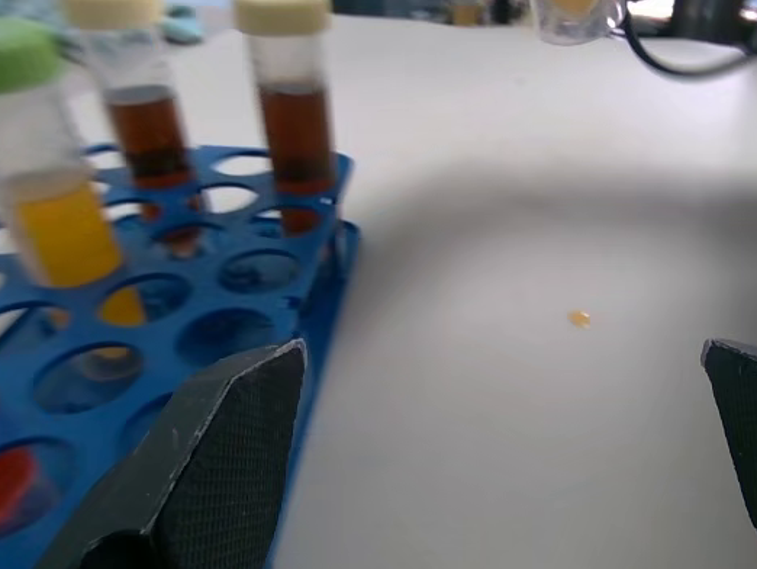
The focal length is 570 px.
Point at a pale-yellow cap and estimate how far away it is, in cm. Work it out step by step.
Pixel: (269, 9)
Edge pixels: (235, 10), (331, 10)
Size in pixels = 331 - 235 = 96 px
Actual size ≈ 3.4 cm
Depth = focal length × actual size / size in pixels = 570 × 3.4 / 96 = 20.2 cm
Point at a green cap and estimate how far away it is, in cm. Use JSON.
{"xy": [23, 61], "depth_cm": 14.4}
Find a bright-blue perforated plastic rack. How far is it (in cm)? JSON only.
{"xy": [224, 318], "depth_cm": 17.7}
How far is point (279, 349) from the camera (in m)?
0.091
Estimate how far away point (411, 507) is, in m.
0.171
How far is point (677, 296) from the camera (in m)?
0.259
